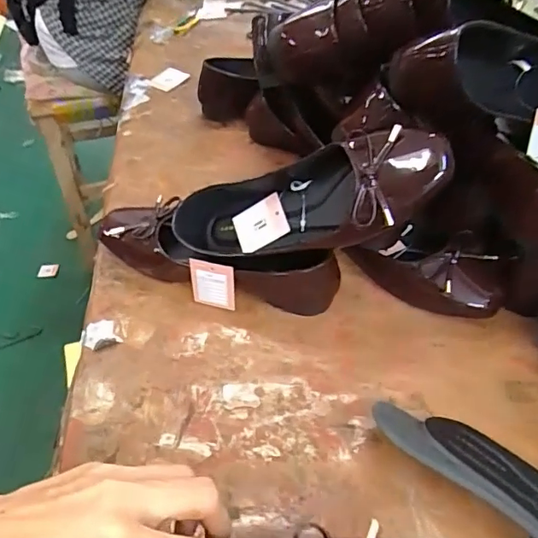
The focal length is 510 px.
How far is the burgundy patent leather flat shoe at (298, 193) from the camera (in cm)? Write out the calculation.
Edge pixels: (186, 248), (453, 155)
True size parallel to the image plane ≈ 23.4 cm
Size in the image = √((453 − 186)² + (248 − 155)²) = 283 px
Distance = focal length × true size / size in the image = 510 × 23.4 / 283 = 42.2 cm
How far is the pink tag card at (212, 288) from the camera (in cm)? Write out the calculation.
Edge pixels: (190, 259), (234, 310)
True size parallel to the image plane ≈ 6.0 cm
Size in the image = √((234 − 190)² + (310 − 259)²) = 67 px
Distance = focal length × true size / size in the image = 510 × 6.0 / 67 = 45.7 cm
